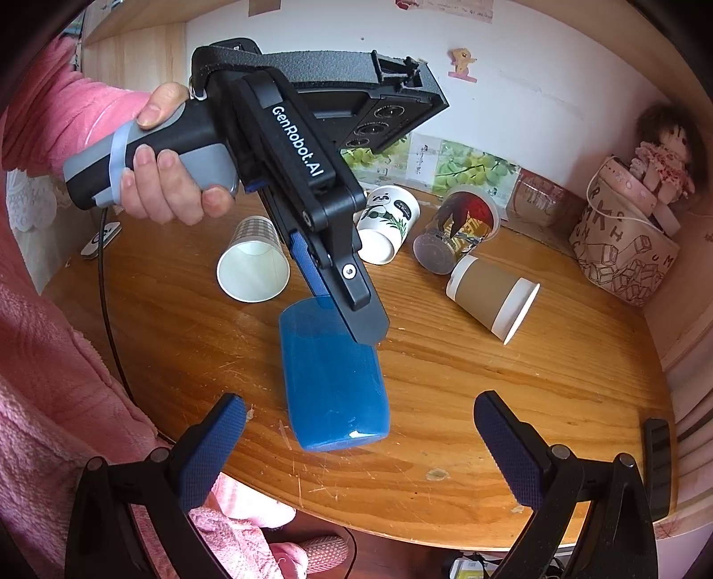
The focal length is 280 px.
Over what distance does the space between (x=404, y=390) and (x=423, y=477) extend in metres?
0.075

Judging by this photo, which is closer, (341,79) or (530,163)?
(341,79)

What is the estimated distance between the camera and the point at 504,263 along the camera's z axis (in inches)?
13.72

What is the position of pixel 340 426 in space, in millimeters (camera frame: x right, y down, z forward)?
(-11, 63, 145)

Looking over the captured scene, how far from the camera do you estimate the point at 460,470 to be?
17.8 centimetres

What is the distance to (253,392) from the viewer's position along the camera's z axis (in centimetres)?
20.8

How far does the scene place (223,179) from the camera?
0.361 feet

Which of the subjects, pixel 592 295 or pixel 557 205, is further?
pixel 557 205

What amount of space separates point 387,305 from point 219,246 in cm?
23.7

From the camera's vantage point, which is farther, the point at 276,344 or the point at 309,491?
the point at 276,344

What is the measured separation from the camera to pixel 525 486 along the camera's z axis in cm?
6.2

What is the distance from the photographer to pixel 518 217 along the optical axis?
1.469ft

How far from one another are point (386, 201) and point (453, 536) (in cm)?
33.4

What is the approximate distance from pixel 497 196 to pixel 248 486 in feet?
1.888

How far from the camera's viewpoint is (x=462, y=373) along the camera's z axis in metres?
0.233

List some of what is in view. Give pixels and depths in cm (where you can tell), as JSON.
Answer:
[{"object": "cup", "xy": [332, 378], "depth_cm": 16.0}, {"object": "worktop", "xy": [512, 401]}]

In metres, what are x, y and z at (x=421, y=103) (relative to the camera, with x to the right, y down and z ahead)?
(0.033, -0.114, 0.114)

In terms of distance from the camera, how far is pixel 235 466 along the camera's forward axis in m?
0.167
